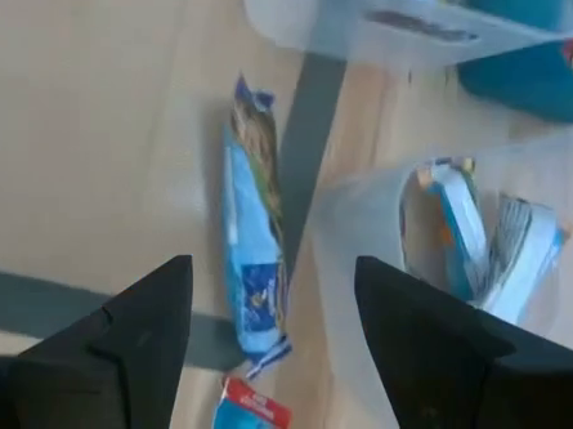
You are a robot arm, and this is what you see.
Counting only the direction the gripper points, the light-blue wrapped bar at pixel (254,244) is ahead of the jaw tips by 3.0 inches.
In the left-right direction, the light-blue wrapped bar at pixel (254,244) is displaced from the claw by 0.1 inches to the left.
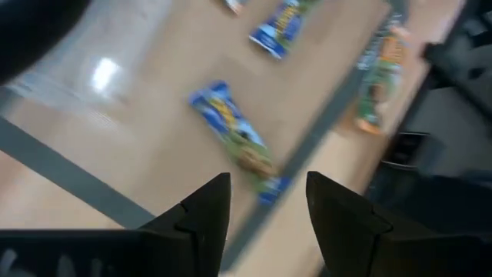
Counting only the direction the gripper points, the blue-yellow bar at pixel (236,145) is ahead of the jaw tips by 5.9 inches.
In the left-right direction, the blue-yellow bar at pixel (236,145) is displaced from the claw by 0.9 inches to the left.
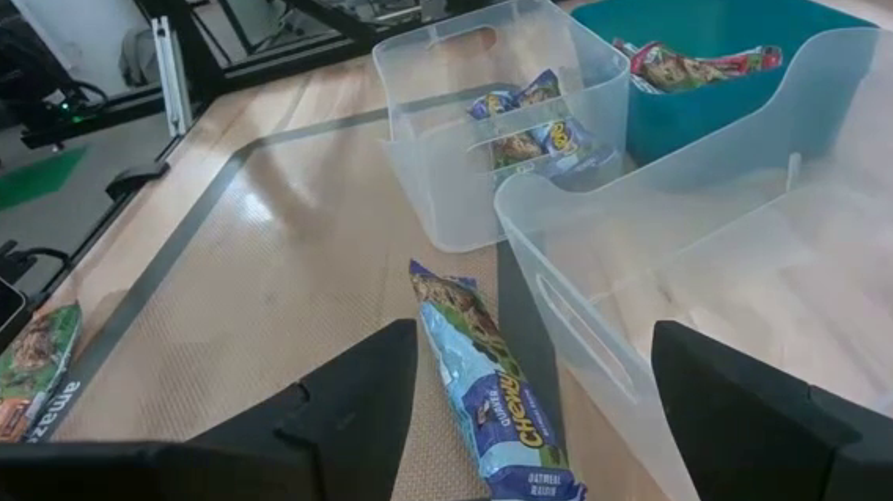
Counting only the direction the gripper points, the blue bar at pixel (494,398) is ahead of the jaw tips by 2.5 inches.
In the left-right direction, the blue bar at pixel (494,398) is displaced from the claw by 0.3 inches to the left.
